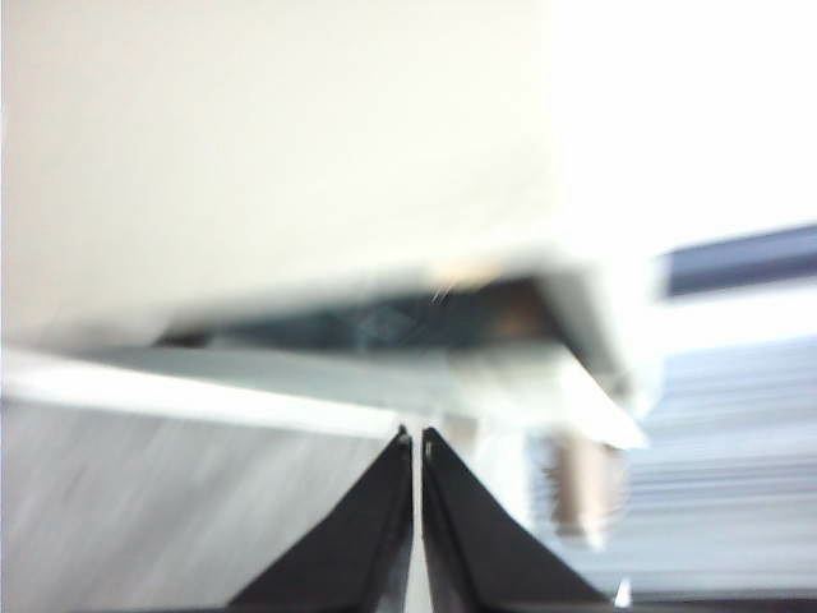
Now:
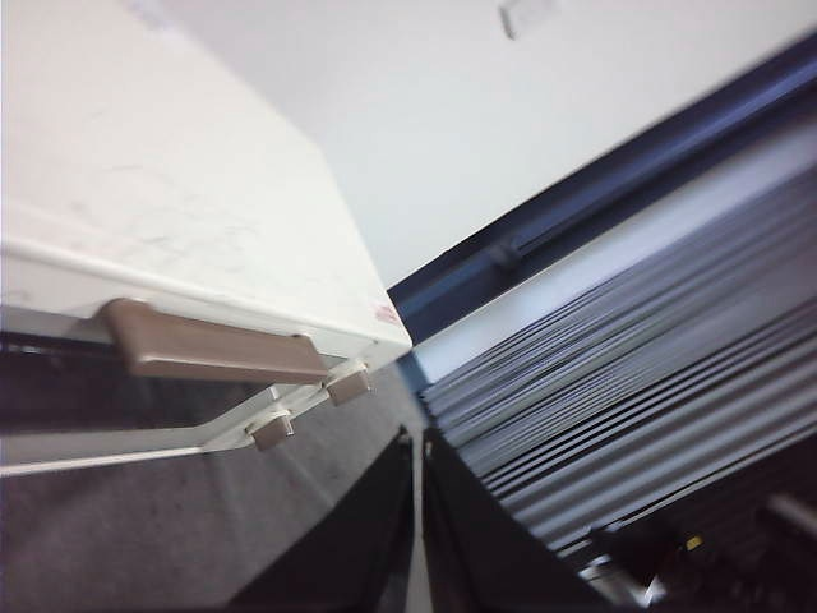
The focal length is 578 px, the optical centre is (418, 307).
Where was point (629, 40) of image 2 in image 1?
out of view
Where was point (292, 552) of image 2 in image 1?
on the gripper
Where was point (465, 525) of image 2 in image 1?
on the gripper
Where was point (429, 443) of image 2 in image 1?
on the gripper
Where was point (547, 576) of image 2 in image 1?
on the gripper
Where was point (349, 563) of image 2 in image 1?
on the gripper
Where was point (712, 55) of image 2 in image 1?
out of view
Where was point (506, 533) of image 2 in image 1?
on the gripper
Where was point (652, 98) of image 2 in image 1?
out of view
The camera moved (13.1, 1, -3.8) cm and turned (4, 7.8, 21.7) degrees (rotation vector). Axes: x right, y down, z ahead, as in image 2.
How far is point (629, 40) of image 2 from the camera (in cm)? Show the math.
Match in image 1: out of view, so can't triangulate
Depth ~ 115.6 cm
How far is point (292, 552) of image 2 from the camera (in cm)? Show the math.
Match in image 1: it moves with the camera, so can't triangulate
Depth ~ 7.7 cm
